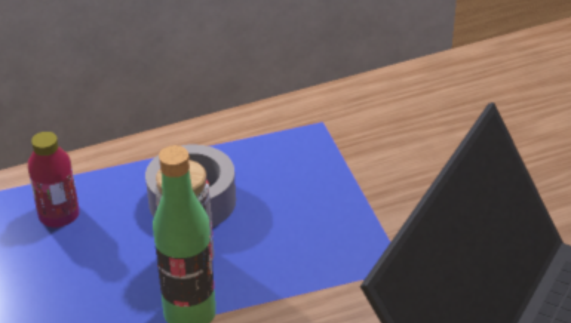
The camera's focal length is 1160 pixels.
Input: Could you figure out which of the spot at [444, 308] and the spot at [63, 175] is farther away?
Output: The spot at [63, 175]
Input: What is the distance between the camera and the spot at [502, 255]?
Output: Approx. 4.2 feet
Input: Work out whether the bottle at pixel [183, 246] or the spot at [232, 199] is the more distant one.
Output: The spot at [232, 199]
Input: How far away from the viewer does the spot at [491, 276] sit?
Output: Approx. 4.1 feet
